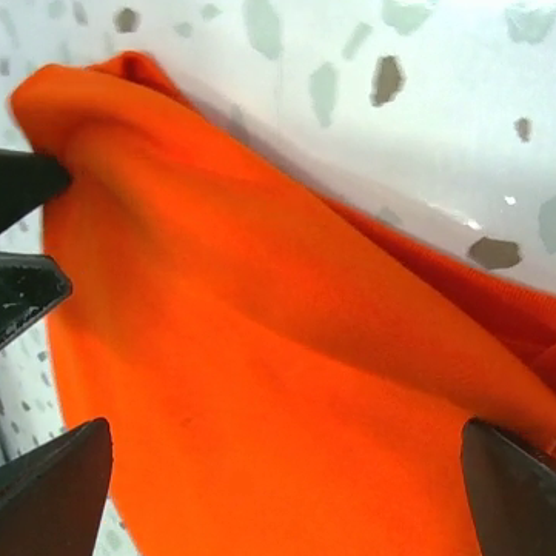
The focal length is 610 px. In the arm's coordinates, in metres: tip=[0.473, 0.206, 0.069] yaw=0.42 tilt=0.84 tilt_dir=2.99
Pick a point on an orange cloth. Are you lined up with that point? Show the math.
Orange cloth: at (265, 396)
Where the gripper would land, going straight down: (361, 386)
Offset right in the picture ≈ -0.039 m
Offset up in the picture ≈ -0.018 m
Picture right, in the arm's axes = (cos(yaw), sin(yaw)) = (cos(0.42), sin(0.42)) = (0.913, 0.408)
Picture up, in the arm's axes = (-sin(yaw), cos(yaw)) = (-0.408, 0.913)
Move = offset right × picture right + offset up × picture up = -0.039 × (0.913, 0.408) + (-0.018) × (-0.408, 0.913) = (-0.028, -0.032) m
New position = tip + move = (0.473, 0.206) + (-0.028, -0.032) = (0.445, 0.174) m
Distance to move = √((-0.028)² + (-0.032)²) = 0.043 m
Lined up (within 0.02 m)? 0.043 ≥ 0.02, so no
